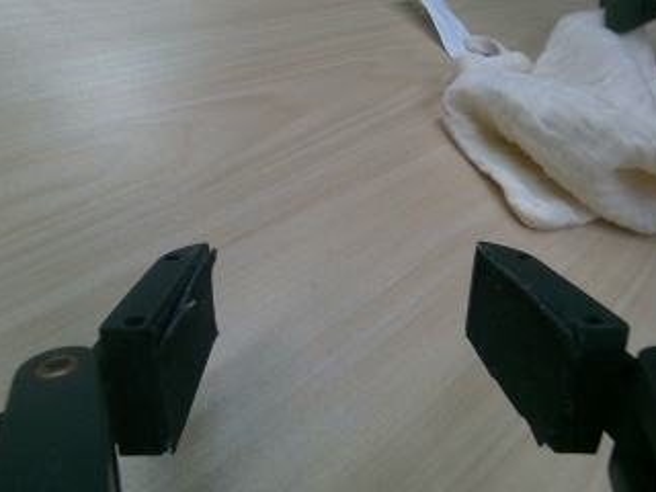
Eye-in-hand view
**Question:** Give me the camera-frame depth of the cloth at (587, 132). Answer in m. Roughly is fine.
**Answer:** 0.21 metres

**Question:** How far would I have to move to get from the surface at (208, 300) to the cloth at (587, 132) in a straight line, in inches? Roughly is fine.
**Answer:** 8 inches

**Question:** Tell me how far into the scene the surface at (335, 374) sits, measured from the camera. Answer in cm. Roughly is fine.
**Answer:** 14 centimetres

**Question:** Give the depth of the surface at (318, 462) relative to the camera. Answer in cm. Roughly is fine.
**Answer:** 13 centimetres

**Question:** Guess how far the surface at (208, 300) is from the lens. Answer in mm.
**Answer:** 94 millimetres

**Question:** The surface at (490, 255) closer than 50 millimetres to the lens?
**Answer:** no

